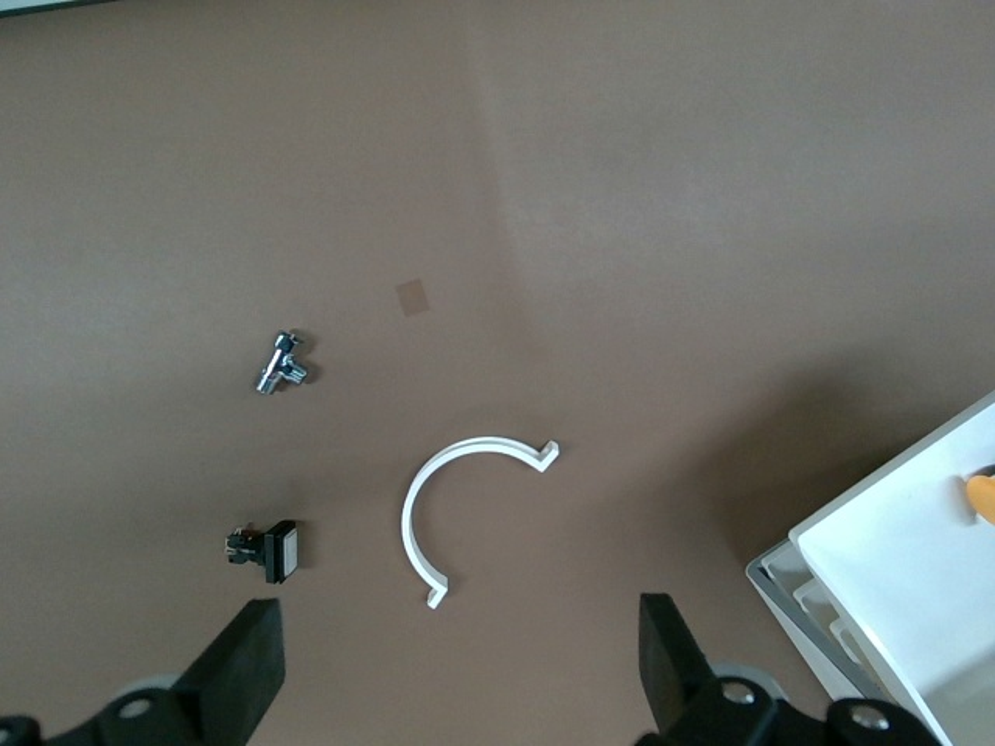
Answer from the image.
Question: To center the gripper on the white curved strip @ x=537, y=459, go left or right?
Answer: right

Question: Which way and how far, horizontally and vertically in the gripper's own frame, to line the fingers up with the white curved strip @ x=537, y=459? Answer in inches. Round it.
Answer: 2 in to the right / 2 in down

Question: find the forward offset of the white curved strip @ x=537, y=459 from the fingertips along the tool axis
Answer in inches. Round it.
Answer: 16 in

